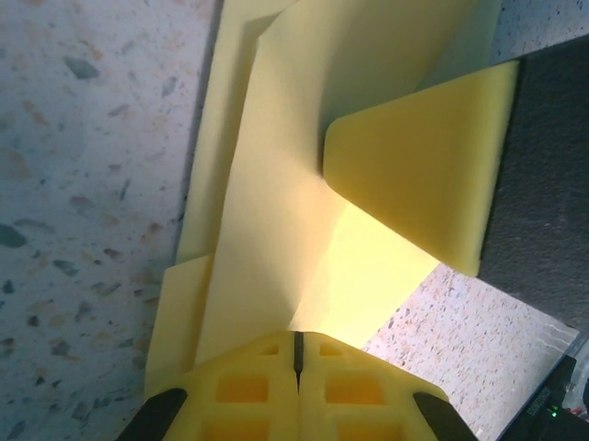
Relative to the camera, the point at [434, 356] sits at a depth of 16.4 centimeters.
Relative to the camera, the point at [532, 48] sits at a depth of 13.9 centimeters.
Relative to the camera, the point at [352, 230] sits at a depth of 10.0 centimeters.
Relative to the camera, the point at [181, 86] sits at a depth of 6.1 centimeters.
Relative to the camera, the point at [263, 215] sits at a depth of 7.9 centimeters.
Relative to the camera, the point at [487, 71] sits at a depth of 5.4 centimeters.
